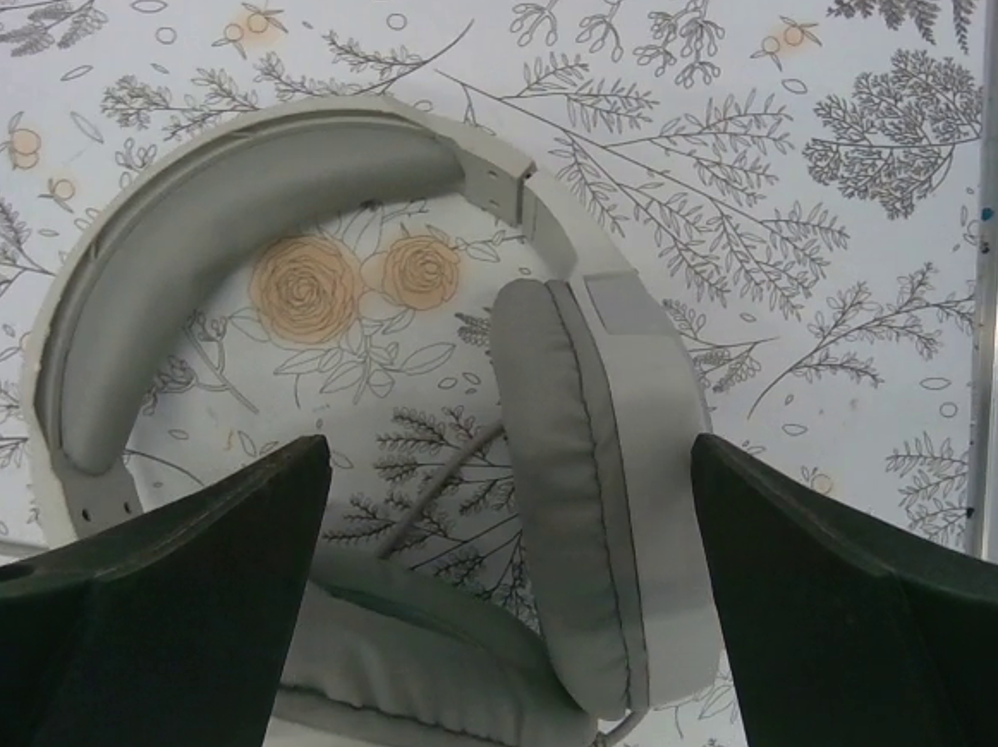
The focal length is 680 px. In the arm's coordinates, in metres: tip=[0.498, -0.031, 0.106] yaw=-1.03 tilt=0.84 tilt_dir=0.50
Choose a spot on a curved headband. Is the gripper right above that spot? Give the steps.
Curved headband: at (263, 176)
Spot straight below the gripper: (506, 444)
Gap right in the image ≈ -0.072 m
Gap up in the image ≈ 0.074 m
Image right, in the arm's axes = (cos(yaw), sin(yaw)) = (cos(-1.03), sin(-1.03)) = (0.515, -0.857)
Image up, in the arm's axes = (-sin(yaw), cos(yaw)) = (0.857, 0.515)
Move = gap right × image right + gap up × image up = -0.072 × (0.515, -0.857) + 0.074 × (0.857, 0.515) = (0.026, 0.100) m
Goal = tip + move = (0.498, -0.031) + (0.026, 0.100) = (0.524, 0.069) m
Length of the move = √(0.026² + 0.100²) = 0.103 m
Lined up (within 0.02 m)? 0.103 ≥ 0.02, so no
